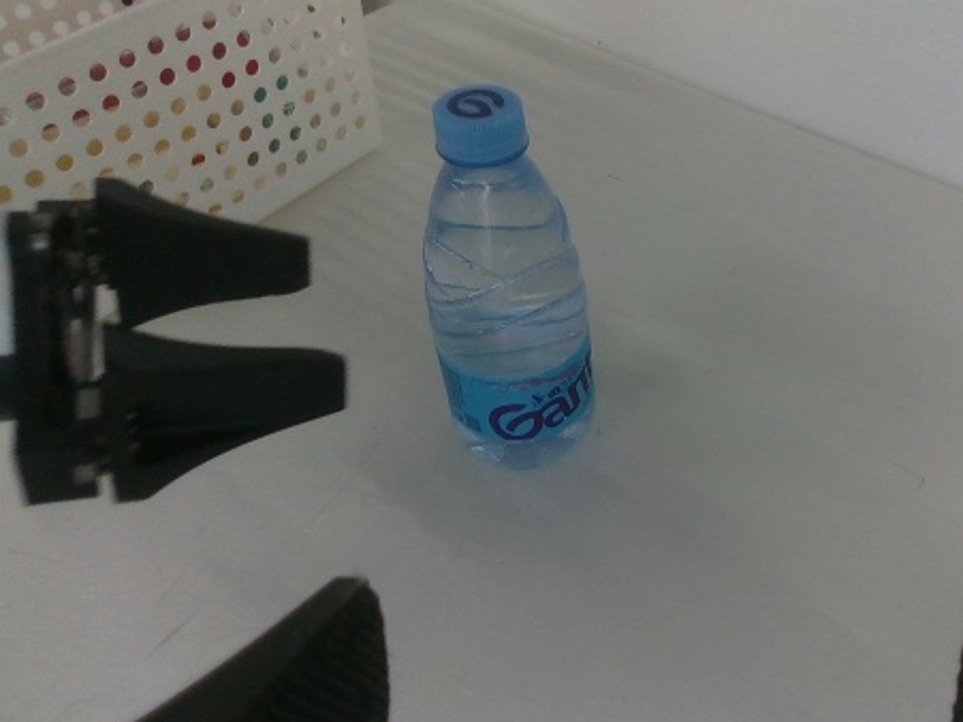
Input: 10 centimeters wide hole, the bottle seen at (509, 302) pass or not
Output: Yes.
Input: For this image, determine the depth of the dustbin seen at (180, 97).
Output: 47.6 centimeters.
